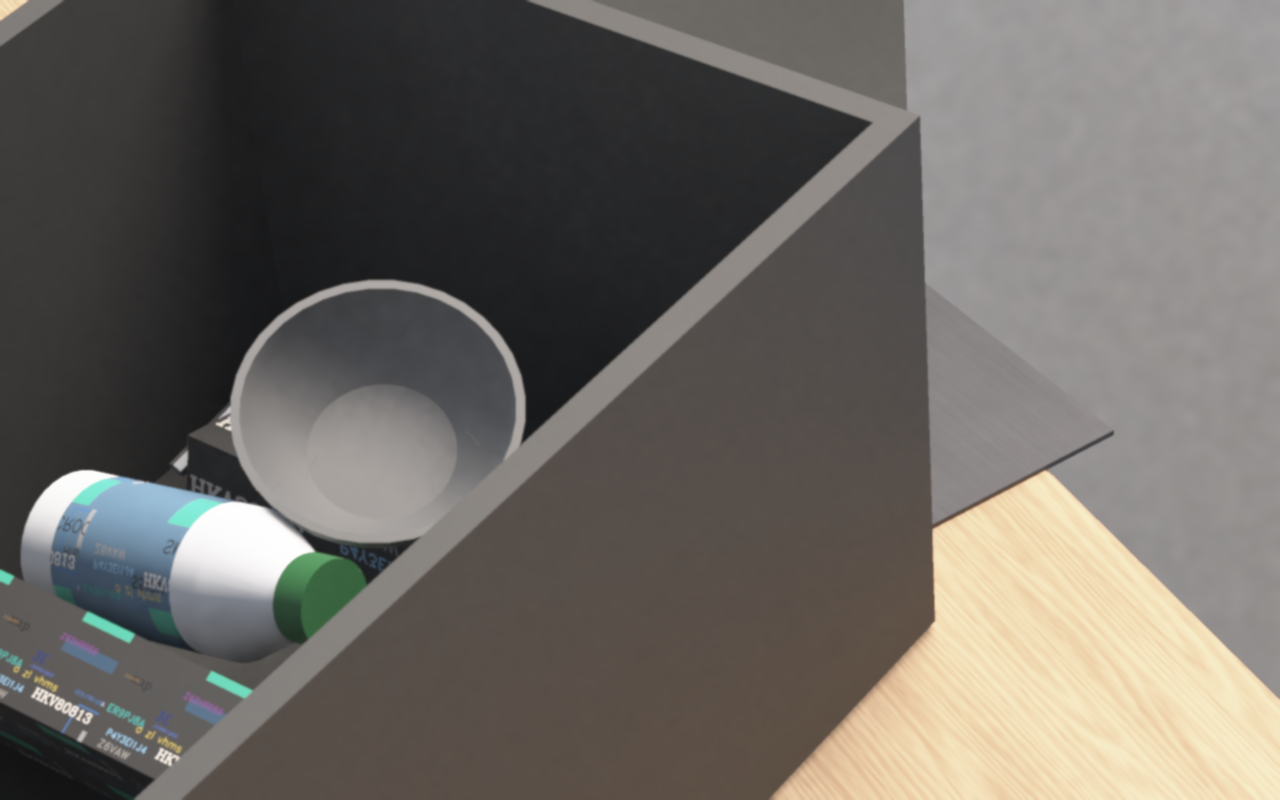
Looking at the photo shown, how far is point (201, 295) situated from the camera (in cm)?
148.9

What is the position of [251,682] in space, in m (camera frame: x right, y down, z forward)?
(-0.138, 0.100, 1.415)

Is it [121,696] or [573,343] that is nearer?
[121,696]

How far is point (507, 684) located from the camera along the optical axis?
3.887ft

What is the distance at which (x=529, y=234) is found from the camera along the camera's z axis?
1.42 m

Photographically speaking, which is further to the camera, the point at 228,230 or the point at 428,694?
the point at 228,230

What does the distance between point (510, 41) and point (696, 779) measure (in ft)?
0.85

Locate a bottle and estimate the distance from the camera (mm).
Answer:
[183, 566], 1290 mm

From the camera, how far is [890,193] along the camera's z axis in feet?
4.20

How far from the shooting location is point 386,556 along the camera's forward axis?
1404 millimetres

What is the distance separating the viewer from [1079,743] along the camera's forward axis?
4.496 ft

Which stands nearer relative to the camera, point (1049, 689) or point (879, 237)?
point (879, 237)

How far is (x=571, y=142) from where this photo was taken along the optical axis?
1375 mm

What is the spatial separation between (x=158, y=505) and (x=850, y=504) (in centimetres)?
22.9

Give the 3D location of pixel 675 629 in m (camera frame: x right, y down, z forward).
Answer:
(0.011, 0.072, 1.260)

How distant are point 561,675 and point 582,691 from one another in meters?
0.02

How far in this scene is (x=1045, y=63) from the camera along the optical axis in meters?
2.05

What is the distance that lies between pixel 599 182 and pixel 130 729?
254 millimetres
